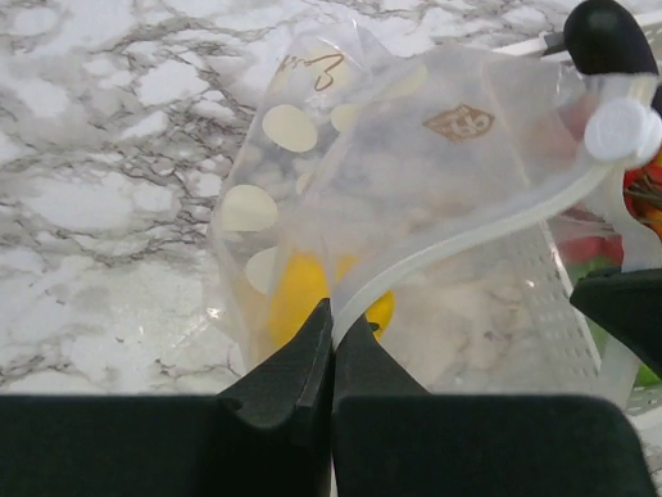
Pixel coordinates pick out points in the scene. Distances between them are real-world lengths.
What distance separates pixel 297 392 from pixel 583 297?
0.502ft

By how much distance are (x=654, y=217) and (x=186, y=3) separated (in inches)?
17.11

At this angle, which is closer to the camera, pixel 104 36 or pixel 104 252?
pixel 104 252

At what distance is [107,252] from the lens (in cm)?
40.7

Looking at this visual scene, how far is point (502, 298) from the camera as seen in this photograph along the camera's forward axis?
16.71 inches

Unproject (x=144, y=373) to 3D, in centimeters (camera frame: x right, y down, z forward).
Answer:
(-14.2, 9.5, 39.1)

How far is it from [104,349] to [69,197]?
12.6 cm

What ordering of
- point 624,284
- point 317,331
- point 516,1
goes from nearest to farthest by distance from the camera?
point 317,331 < point 624,284 < point 516,1

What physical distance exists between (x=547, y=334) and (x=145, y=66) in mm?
416

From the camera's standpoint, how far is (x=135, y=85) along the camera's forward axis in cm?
43.8

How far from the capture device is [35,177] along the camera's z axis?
0.415 m

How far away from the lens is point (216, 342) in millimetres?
400

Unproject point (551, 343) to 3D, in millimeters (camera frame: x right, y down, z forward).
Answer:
(188, 81, 418)

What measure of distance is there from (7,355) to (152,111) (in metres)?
0.220

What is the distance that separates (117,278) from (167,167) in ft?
0.321

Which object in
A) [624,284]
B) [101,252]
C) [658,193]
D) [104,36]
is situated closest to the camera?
[624,284]

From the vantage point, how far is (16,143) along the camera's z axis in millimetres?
420

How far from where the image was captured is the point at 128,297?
0.401 metres

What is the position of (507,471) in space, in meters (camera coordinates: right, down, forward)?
(0.011, 0.014, 0.030)

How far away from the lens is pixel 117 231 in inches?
16.19

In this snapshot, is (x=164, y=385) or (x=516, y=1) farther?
(x=516, y=1)

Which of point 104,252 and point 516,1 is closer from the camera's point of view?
point 104,252

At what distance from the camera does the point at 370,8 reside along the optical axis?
47.2cm
